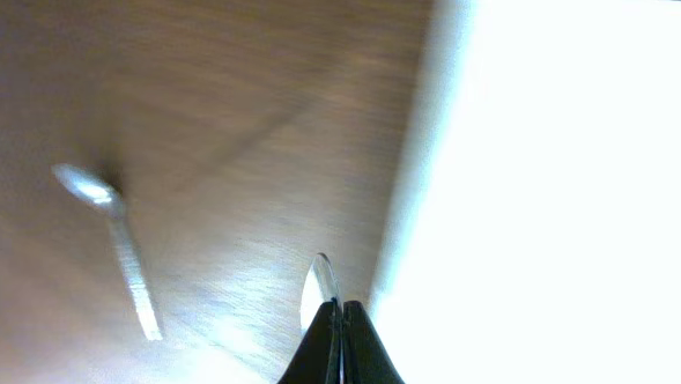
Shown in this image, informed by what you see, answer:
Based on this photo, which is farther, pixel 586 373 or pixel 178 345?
pixel 178 345

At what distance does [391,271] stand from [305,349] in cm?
11.2

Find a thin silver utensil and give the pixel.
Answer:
(323, 281)

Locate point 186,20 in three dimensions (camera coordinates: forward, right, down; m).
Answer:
(0.200, -0.082, -0.092)

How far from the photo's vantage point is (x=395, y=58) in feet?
0.510

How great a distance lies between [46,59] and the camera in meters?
0.260

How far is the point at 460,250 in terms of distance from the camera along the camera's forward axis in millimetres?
159

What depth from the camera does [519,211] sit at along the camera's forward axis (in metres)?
0.146

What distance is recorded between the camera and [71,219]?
285mm

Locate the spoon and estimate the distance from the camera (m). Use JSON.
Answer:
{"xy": [127, 260], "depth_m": 0.265}

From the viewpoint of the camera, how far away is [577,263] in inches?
5.51

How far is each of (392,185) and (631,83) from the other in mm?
93

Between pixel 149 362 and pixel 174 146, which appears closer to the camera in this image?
pixel 174 146

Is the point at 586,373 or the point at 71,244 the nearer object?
the point at 586,373

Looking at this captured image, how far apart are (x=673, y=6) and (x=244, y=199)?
0.630ft

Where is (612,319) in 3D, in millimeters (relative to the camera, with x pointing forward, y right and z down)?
(139, 102, 48)

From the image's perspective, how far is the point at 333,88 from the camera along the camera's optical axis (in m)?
0.171

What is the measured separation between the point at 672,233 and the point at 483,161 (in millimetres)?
66

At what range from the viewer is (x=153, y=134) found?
22.8 centimetres
